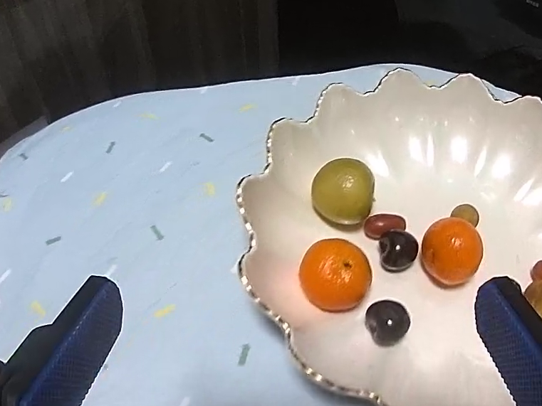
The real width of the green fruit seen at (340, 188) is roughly 0.044 metres.
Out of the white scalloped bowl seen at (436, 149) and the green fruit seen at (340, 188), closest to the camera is the green fruit.
